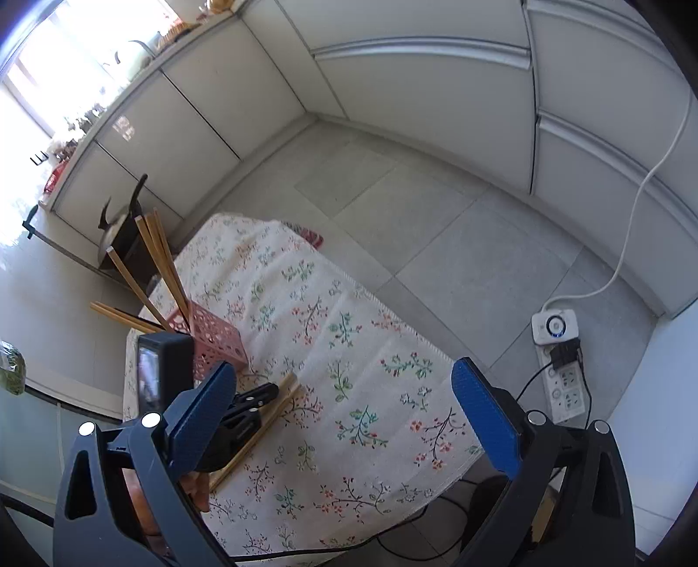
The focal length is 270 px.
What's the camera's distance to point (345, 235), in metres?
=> ~0.75 m.
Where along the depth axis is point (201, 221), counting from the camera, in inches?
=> ~47 in.
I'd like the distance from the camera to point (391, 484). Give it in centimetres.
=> ~20 cm.
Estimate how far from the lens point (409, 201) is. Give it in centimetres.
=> ~71 cm.
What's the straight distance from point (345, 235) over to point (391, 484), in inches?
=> ~25 in.
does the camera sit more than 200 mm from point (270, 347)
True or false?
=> True.
